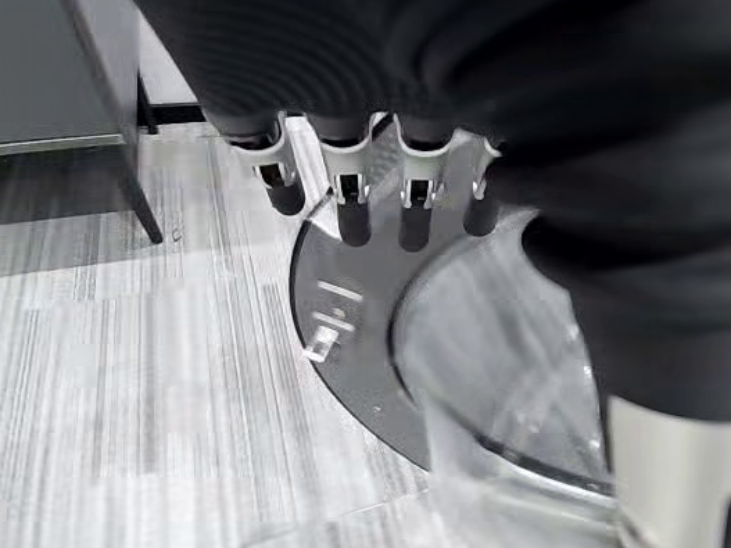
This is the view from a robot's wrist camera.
How far is pixel (35, 375) from where the picture was taken?
about 646 mm
I need the actual distance from pixel (143, 128) to pixel (32, 294), not the on-screen one.
about 444 mm
At what distance from the camera does pixel (149, 118) appear?
about 1023 mm
Determine whether pixel (548, 511) is located at a distance greater than 500 mm from the camera. Yes or no?
no
Which is more close to camera, pixel (143, 128) or pixel (32, 294)?
pixel (32, 294)
Tell me which of pixel (663, 200) and pixel (122, 536) sits nearer to the lens.
pixel (663, 200)
Can you estimate how far pixel (122, 536) is from pixel (149, 118)?
about 845 mm
